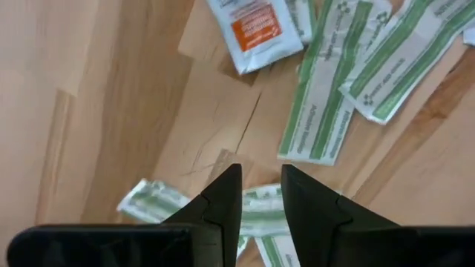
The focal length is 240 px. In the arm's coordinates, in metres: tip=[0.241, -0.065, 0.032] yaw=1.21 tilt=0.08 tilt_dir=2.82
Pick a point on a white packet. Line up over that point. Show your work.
White packet: pixel (254, 21)
Spot straight below the gripper: (256, 153)
Gap right in the picture: about -0.001 m
Gap up in the picture: about 0.071 m
Picture right, in the arm's axes = (cos(yaw), sin(yaw)) = (cos(1.21), sin(1.21)) = (0.353, 0.936)
Picture up, in the arm's axes = (-sin(yaw), cos(yaw)) = (-0.936, 0.353)
Move = gap right * picture right + gap up * picture up = -0.001 * (0.353, 0.936) + 0.071 * (-0.936, 0.353) = (-0.067, 0.024) m
Target = tip + move = (0.241, -0.065) + (-0.067, 0.024) = (0.174, -0.041) m
Distance to move = sqrt((-0.067)^2 + 0.024^2) = 0.071 m
Already lined up (within 0.02 m)? 0.071 >= 0.02, so no
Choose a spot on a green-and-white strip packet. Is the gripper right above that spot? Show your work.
Green-and-white strip packet: pixel (421, 30)
Spot straight below the gripper: (256, 153)
Gap right in the picture: about 0.080 m
Gap up in the picture: about 0.065 m
Picture right, in the arm's axes = (cos(yaw), sin(yaw)) = (cos(1.21), sin(1.21)) = (0.353, 0.936)
Picture up, in the arm's axes = (-sin(yaw), cos(yaw)) = (-0.936, 0.353)
Move = gap right * picture right + gap up * picture up = 0.080 * (0.353, 0.936) + 0.065 * (-0.936, 0.353) = (-0.033, 0.098) m
Target = tip + move = (0.241, -0.065) + (-0.033, 0.098) = (0.208, 0.033) m
Distance to move = sqrt((-0.033)^2 + 0.098^2) = 0.103 m
Lined up (within 0.02 m)? 0.103 >= 0.02, so no
